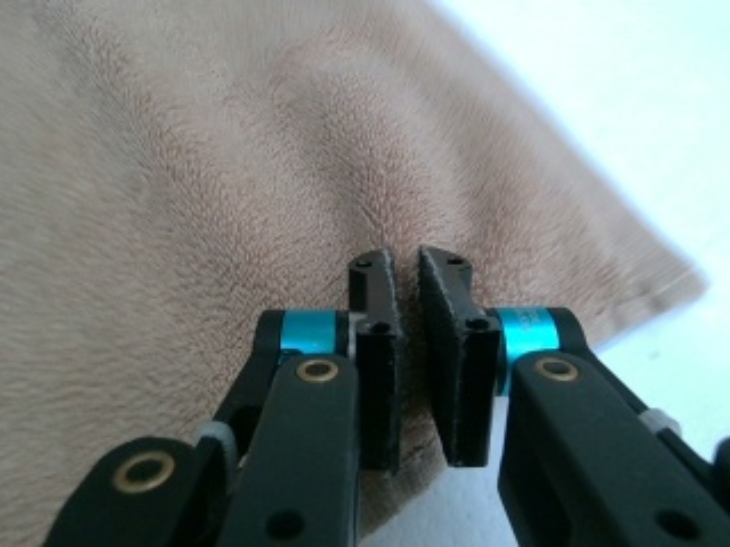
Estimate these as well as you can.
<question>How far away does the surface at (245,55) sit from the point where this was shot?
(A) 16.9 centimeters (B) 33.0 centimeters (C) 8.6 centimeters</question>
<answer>A</answer>
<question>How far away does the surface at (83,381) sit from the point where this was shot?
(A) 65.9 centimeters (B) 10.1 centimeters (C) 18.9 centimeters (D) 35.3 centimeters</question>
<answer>B</answer>
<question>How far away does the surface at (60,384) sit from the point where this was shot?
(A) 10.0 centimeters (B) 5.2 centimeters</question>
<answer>A</answer>
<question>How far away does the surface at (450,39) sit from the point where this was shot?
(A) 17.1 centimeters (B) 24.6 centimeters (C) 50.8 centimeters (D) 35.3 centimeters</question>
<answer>A</answer>
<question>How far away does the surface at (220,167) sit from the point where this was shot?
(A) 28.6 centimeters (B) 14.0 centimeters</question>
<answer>B</answer>
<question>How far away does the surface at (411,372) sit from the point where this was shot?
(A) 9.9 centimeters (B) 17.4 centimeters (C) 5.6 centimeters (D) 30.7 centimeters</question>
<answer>A</answer>
